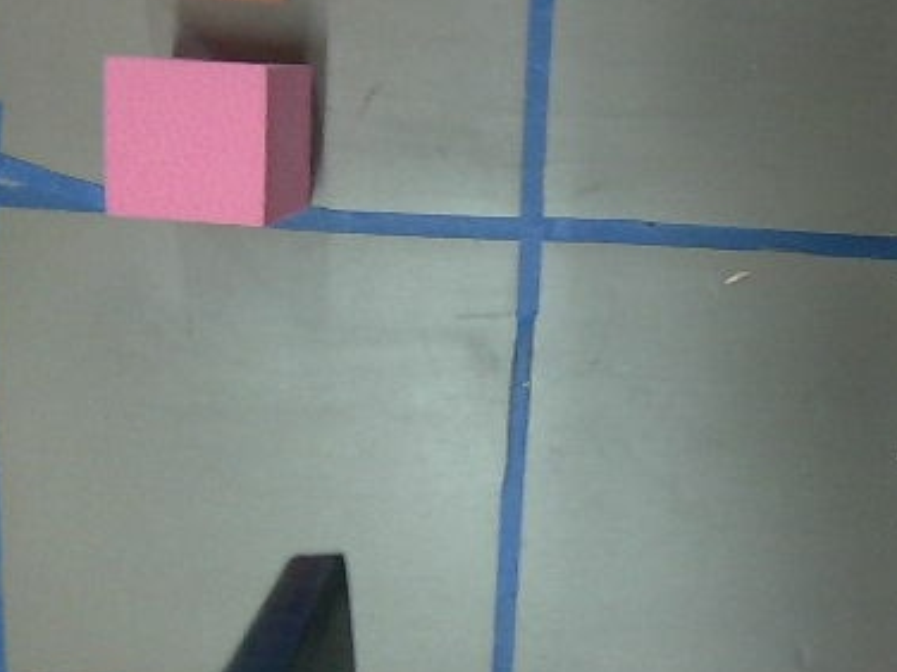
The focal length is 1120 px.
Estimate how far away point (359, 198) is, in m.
0.470
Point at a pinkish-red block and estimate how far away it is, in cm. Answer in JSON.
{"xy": [211, 144], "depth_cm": 40.7}
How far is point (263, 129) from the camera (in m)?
0.407
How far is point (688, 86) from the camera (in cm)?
45.6
